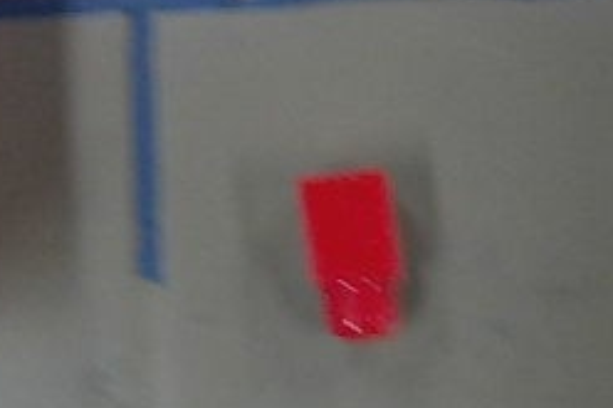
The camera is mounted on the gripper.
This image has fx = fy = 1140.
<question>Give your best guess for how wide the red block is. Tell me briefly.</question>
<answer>About 3.3 centimetres, judging by the image.</answer>
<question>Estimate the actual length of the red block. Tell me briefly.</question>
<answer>Around 5.8 centimetres long.</answer>
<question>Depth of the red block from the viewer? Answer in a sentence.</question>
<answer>It's 39.6 centimetres away.</answer>
